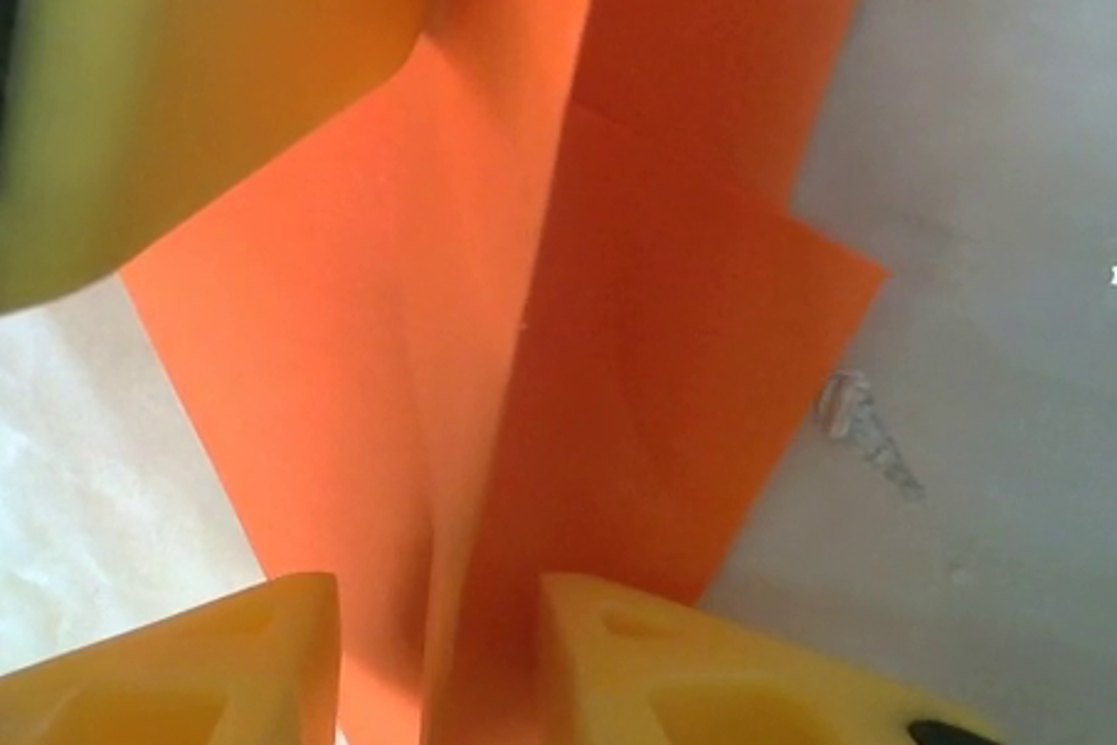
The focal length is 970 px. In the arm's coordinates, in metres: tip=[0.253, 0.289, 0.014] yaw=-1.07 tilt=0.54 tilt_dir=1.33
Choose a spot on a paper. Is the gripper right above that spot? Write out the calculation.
Paper: pixel (632, 341)
Spot straight below the gripper: (446, 612)
Error right in the image: about 0.018 m
Error up in the image: about 0.028 m
Image right, in the arm's axes = (cos(yaw), sin(yaw)) = (cos(-1.07), sin(-1.07)) = (0.480, -0.877)
Image up, in the arm's axes = (-sin(yaw), cos(yaw)) = (0.877, 0.480)
Move = error right * image right + error up * image up = 0.018 * (0.480, -0.877) + 0.028 * (0.877, 0.480) = (0.033, -0.002) m
New position = tip + move = (0.253, 0.289) + (0.033, -0.002) = (0.286, 0.287) m
Distance to move = sqrt(0.033^2 + (-0.002)^2) = 0.033 m
Lined up (within 0.02 m)? 0.033 >= 0.02, so no
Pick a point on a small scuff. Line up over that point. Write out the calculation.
Small scuff: pixel (859, 410)
Spot straight below the gripper: (446, 612)
Error right in the image: about 0.036 m
Error up in the image: about 0.022 m
Image right, in the arm's axes = (cos(yaw), sin(yaw)) = (cos(-1.07), sin(-1.07)) = (0.480, -0.877)
Image up, in the arm's axes = (-sin(yaw), cos(yaw)) = (0.877, 0.480)
Move = error right * image right + error up * image up = 0.036 * (0.480, -0.877) + 0.022 * (0.877, 0.480) = (0.037, -0.021) m
New position = tip + move = (0.253, 0.289) + (0.037, -0.021) = (0.290, 0.268) m
Distance to move = sqrt(0.037^2 + (-0.021)^2) = 0.043 m
Lined up already (within 0.02 m)? 0.043 >= 0.02, so no
